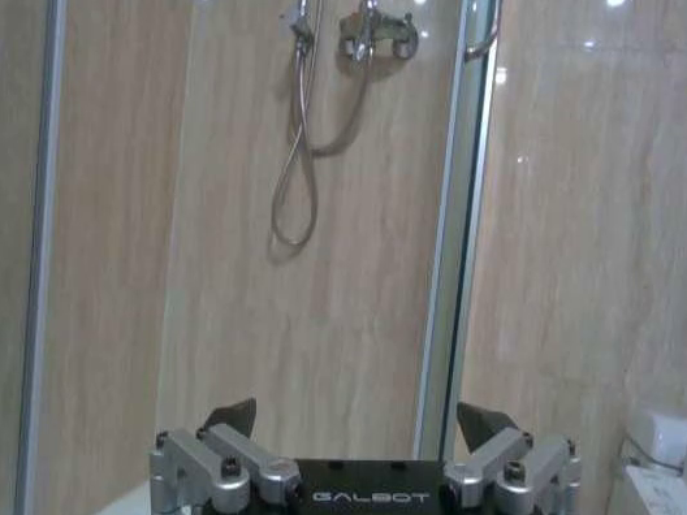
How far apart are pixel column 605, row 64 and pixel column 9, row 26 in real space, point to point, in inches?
49.5 inches

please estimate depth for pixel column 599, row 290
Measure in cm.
99.9 centimeters

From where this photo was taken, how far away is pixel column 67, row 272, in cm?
93.3 centimeters

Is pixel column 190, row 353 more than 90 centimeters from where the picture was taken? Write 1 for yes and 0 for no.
1

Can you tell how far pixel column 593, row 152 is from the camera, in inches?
40.2 inches

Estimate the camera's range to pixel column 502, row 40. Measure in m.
1.062 meters

